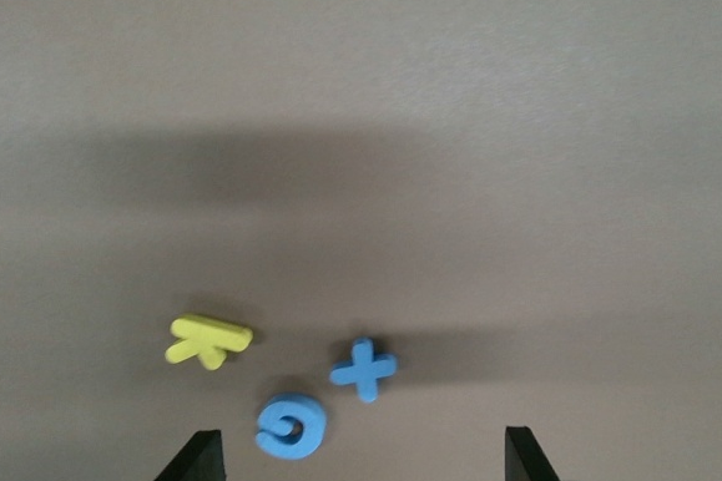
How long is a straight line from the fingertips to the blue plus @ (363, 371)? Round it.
Approximately 6 cm.
